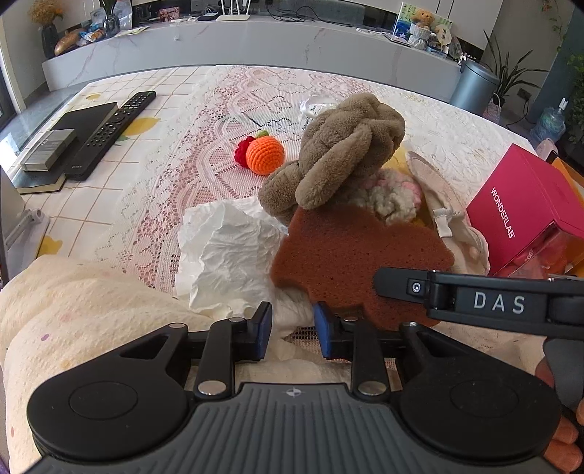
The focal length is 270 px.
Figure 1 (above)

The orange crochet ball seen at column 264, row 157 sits 27 cm from the camera.
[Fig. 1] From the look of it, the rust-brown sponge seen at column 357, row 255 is 17 cm from the camera.
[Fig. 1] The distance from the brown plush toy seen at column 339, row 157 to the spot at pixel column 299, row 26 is 155 cm.
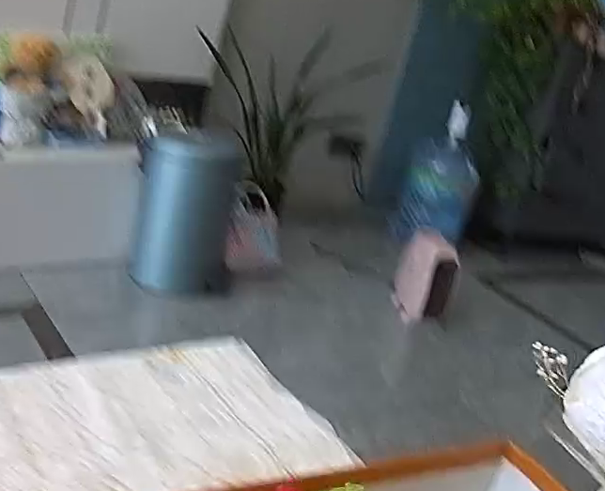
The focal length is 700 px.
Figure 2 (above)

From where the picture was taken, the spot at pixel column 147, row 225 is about 173 cm away.
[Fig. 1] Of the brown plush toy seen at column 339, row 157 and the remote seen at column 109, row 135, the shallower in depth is the brown plush toy.
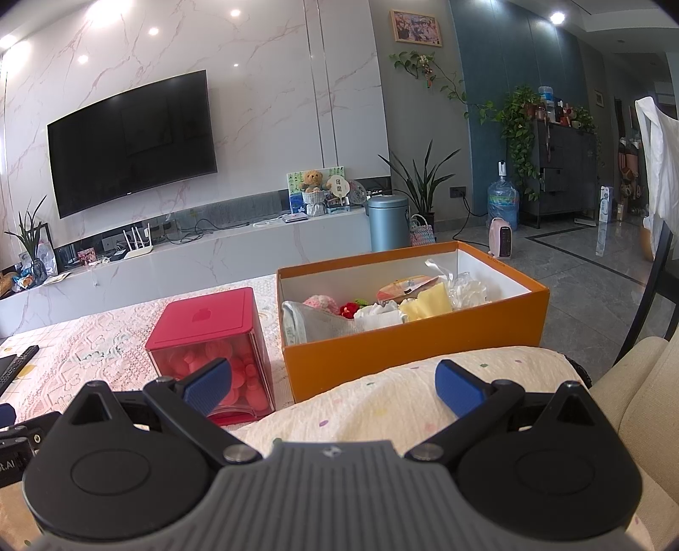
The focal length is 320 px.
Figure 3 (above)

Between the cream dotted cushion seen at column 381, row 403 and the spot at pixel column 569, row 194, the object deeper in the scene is the spot at pixel column 569, row 194.
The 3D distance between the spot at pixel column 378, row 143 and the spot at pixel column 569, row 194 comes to 188 cm.
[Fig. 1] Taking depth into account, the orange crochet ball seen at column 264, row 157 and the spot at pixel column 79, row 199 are 23 cm apart.
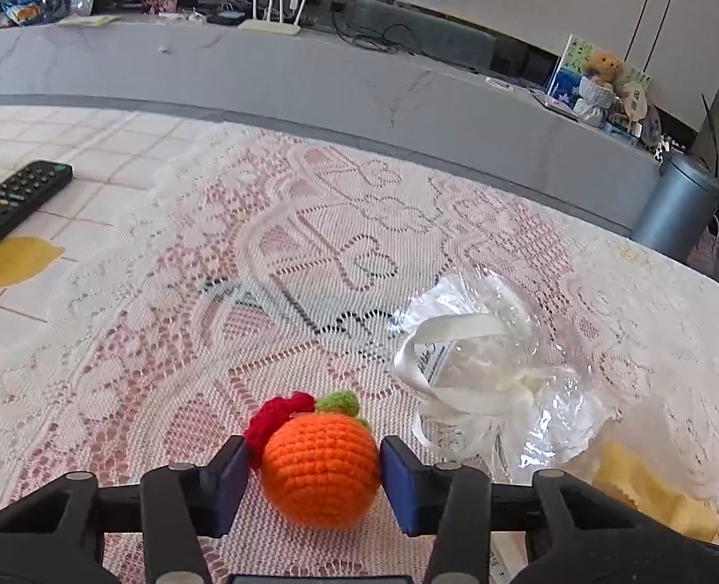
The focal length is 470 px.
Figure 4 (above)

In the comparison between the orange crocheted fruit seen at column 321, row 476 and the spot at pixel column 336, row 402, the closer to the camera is the orange crocheted fruit seen at column 321, row 476.
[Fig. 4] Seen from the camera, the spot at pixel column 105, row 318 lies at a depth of 20 cm.
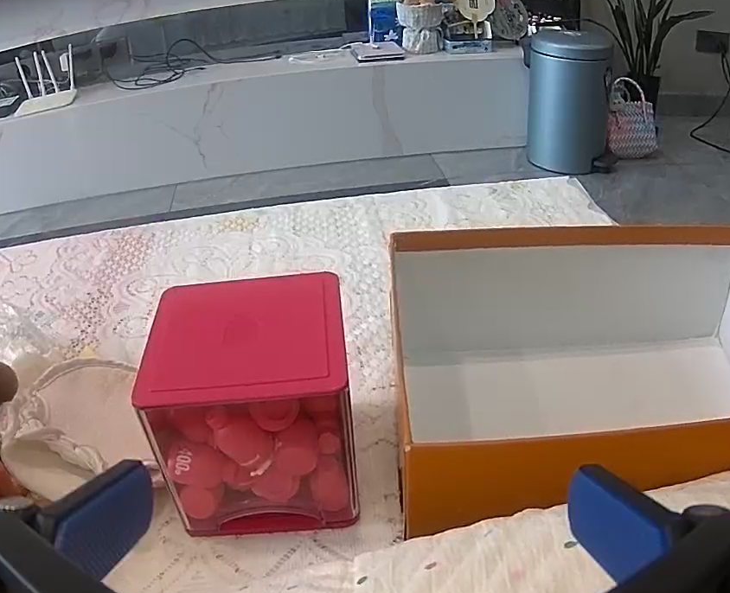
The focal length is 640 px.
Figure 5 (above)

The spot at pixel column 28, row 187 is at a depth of 179 cm.
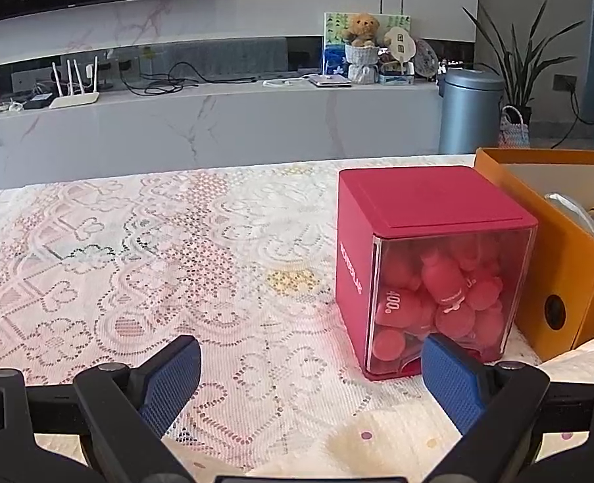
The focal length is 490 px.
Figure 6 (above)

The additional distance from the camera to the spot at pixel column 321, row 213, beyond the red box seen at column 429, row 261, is 28 cm.
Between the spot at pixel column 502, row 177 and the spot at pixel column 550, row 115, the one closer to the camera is the spot at pixel column 502, row 177.
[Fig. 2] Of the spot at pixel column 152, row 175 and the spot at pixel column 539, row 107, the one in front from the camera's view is the spot at pixel column 152, row 175.
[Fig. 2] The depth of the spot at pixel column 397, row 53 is 246 cm.
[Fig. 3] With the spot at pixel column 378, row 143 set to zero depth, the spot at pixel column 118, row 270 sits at -41 cm.
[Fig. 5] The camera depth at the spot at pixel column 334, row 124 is 185 cm.
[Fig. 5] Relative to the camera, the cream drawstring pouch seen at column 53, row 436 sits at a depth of 36 cm.
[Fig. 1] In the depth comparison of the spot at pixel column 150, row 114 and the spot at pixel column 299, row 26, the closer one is the spot at pixel column 150, row 114.
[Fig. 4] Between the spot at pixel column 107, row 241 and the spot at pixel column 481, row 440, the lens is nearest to the spot at pixel column 481, row 440.
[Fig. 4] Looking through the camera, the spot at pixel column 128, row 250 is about 24 cm away.
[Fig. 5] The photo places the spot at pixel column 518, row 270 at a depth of 47 cm.
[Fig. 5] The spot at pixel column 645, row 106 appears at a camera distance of 182 cm.
